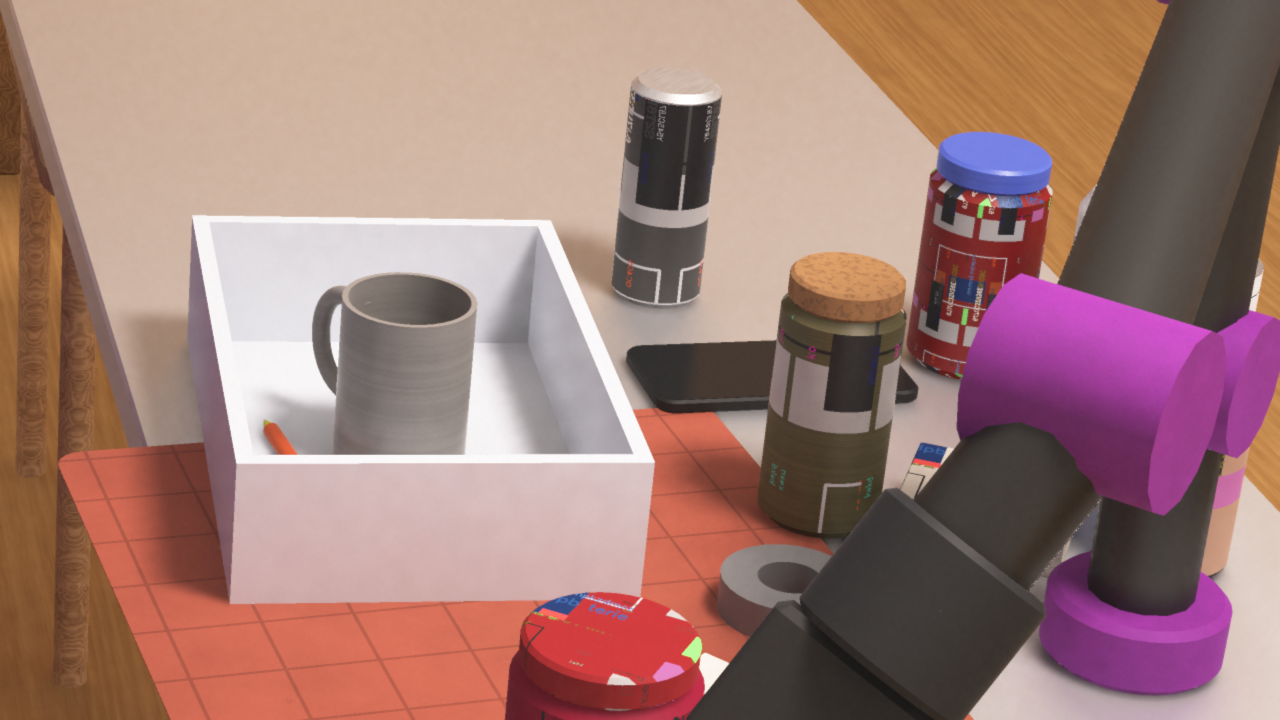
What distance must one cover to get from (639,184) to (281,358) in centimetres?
24.0

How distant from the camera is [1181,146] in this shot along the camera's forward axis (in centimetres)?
125.3

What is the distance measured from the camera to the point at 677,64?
2.310 metres

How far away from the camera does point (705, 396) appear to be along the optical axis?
178.7 centimetres

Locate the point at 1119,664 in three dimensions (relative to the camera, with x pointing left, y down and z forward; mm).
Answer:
(-228, 145, 1541)

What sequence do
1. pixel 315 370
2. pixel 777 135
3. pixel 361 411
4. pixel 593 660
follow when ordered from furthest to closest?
pixel 777 135
pixel 315 370
pixel 361 411
pixel 593 660

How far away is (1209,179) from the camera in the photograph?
1246 millimetres

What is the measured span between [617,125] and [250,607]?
719 mm

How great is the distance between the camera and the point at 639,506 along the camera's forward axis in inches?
61.62

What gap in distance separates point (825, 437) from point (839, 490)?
0.102 feet

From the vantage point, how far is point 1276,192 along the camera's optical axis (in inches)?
157.81

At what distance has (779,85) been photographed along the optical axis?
2289 millimetres

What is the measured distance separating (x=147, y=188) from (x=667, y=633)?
2.586ft

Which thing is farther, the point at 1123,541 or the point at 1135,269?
the point at 1123,541

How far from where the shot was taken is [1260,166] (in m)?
1.457

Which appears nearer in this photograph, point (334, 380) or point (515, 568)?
point (515, 568)

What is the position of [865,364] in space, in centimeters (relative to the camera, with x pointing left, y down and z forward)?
(-11.3, 0.2, 161.9)
